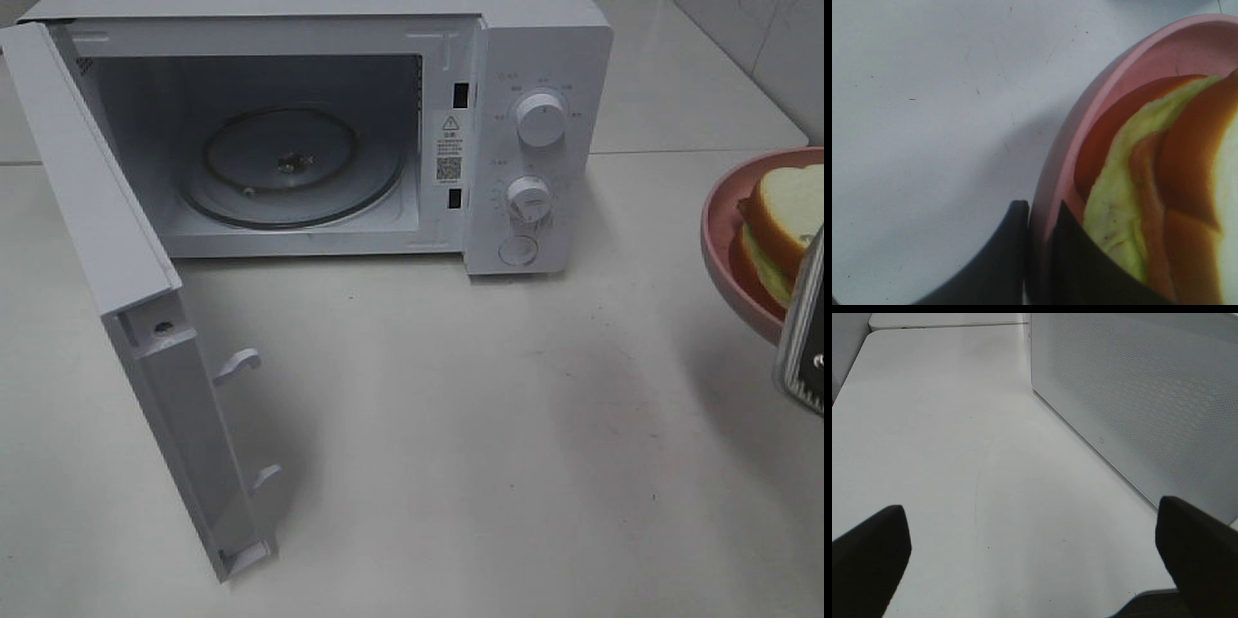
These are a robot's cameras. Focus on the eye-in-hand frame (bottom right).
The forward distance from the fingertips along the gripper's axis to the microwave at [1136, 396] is 234 millimetres.
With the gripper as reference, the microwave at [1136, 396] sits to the right.
